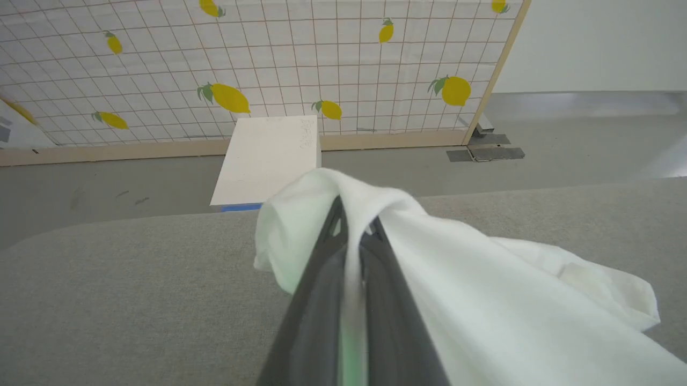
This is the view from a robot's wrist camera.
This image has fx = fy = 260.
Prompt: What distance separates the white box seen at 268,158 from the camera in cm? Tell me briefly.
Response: Roughly 62.5 cm.

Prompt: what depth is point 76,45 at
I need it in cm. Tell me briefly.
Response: Roughly 53.3 cm.

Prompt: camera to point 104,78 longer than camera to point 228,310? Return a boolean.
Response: true

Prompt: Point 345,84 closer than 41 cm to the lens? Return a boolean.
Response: false

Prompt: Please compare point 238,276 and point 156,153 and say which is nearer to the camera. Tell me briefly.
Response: Point 238,276 is nearer the lens.

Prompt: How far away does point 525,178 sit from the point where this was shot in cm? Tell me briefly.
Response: Depth: 76.8 cm.

